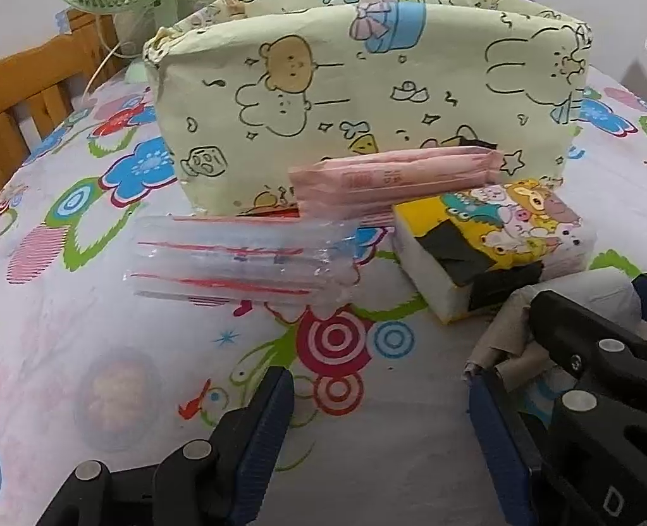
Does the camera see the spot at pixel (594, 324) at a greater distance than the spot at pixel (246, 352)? No.
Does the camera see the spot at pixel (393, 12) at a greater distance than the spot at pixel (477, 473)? Yes.
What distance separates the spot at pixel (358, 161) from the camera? 15.8 cm.
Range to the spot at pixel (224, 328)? 15.2 cm.
